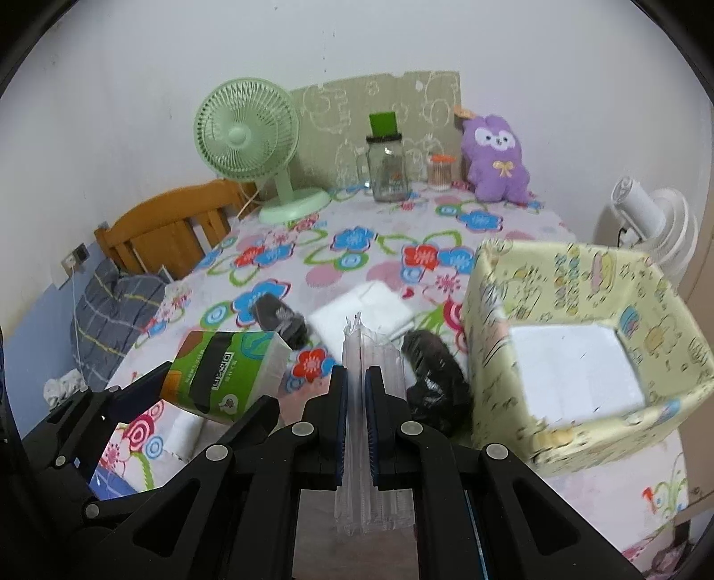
the surface at x=540, y=205 rearward offset from the surface at x=267, y=89 (cm)	10.3
the surface at x=176, y=297 z-depth (cm)	41.2
camera depth of the surface at x=189, y=425 (cm)	21.3
3D dist the surface at x=189, y=425 to the surface at x=540, y=205 (cm)	67.5
the surface at x=309, y=289 depth estimate (cm)	35.2
